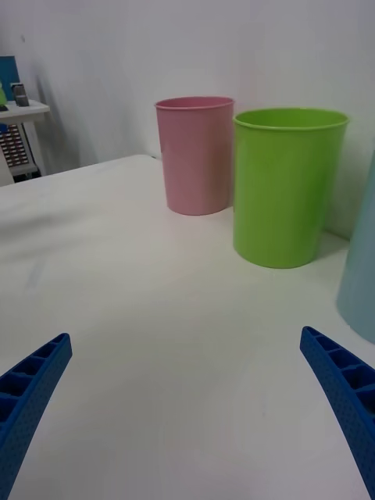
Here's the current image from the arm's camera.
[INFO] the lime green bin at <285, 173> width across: 140mm
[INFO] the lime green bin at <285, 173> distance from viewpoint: 414mm
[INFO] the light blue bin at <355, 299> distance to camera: 373mm
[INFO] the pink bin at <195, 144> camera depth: 595mm
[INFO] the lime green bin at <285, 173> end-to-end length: 263mm
